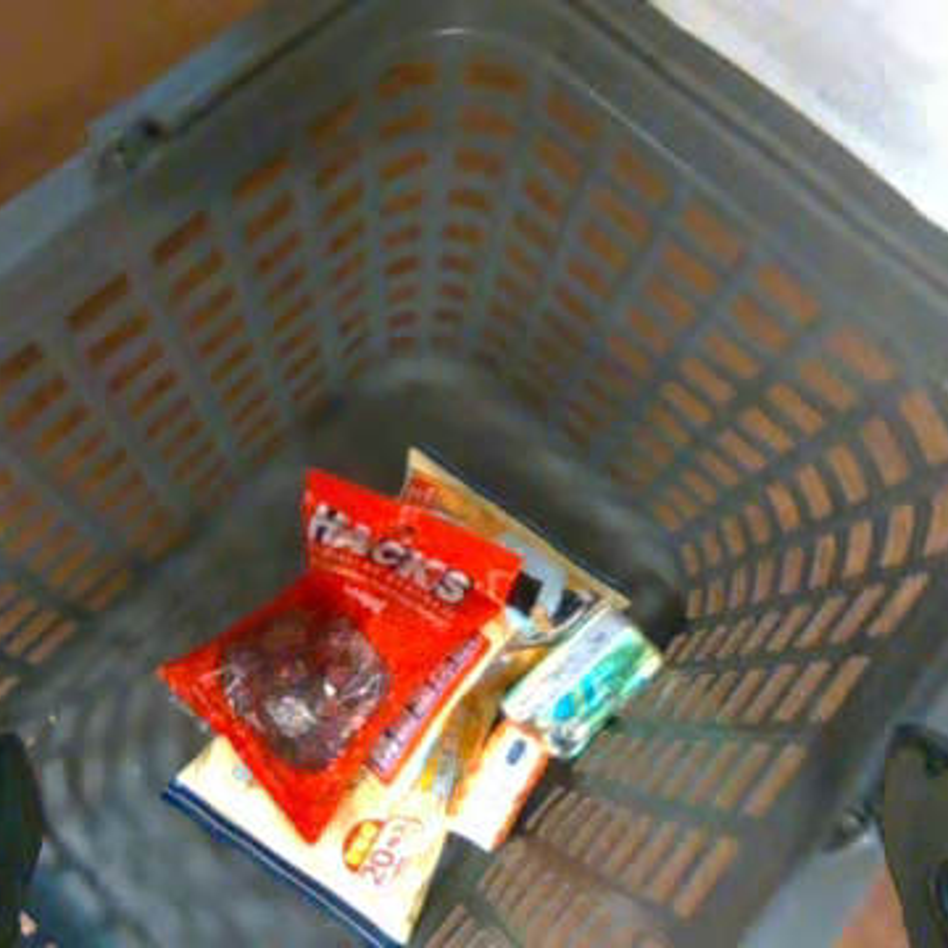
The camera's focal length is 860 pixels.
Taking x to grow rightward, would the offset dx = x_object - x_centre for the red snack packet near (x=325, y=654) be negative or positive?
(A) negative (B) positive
A
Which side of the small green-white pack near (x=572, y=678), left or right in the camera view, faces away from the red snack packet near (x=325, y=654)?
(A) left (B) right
B
